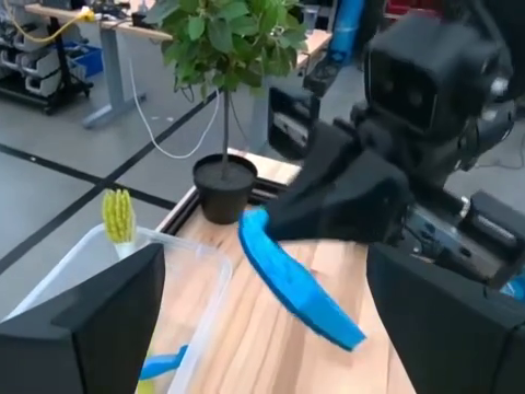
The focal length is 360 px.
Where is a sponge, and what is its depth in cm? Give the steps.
Location: (300, 284)
Edge pixels: (277, 299), (310, 272)
Size in pixels = √((310 - 277)² + (299 - 272)²) = 43 px
True size ≈ 1.9 cm
Depth = focal length · true size / size in pixels = 360 · 1.9 / 43 = 15.9 cm
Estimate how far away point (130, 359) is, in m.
0.081
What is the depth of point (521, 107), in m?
3.400
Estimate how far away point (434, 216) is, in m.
0.190
